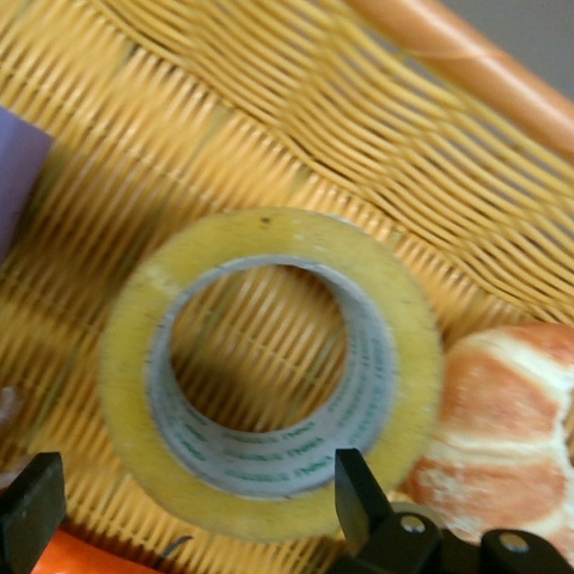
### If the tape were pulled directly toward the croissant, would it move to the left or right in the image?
right

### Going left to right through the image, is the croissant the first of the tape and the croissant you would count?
no

